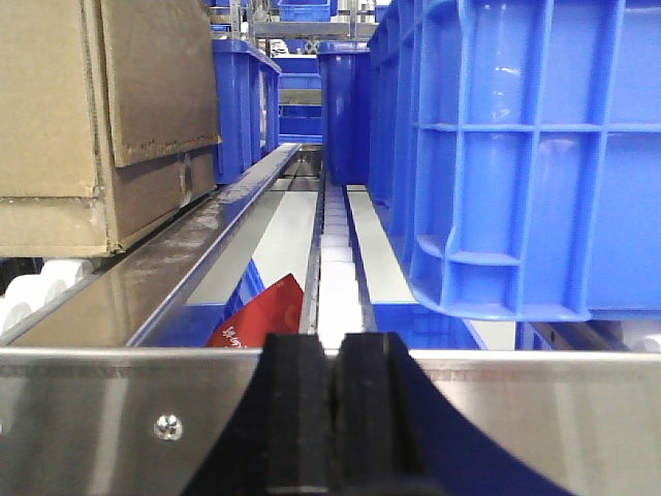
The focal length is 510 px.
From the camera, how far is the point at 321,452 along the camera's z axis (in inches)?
3.01

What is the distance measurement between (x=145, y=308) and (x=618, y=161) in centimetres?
21.8

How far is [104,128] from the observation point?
0.985ft

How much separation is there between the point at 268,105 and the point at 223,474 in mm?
831

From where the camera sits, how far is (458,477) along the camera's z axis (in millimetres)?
67

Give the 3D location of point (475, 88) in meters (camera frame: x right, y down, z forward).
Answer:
(0.060, -0.060, 0.214)

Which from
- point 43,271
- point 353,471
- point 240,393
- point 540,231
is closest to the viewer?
point 353,471

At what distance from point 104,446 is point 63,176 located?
18.5 centimetres

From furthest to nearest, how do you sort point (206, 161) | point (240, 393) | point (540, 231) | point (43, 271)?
point (206, 161) > point (43, 271) > point (540, 231) > point (240, 393)

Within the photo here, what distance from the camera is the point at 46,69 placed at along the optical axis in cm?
28.2

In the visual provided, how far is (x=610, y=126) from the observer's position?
21.4cm

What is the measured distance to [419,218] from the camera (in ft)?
0.867

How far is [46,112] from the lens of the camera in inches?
11.33

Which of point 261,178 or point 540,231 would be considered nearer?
point 540,231

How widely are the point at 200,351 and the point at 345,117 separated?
1.630ft

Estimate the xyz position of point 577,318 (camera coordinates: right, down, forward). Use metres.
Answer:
(0.111, 0.040, 0.233)

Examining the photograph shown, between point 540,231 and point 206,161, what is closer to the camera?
point 540,231

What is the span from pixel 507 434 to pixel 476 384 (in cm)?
1.9

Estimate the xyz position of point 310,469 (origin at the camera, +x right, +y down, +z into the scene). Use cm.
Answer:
(-0.3, 3.4, 7.3)

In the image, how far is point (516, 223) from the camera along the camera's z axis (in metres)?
0.227

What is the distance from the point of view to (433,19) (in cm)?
23.1

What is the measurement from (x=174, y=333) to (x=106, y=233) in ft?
0.366

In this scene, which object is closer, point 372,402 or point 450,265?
point 372,402
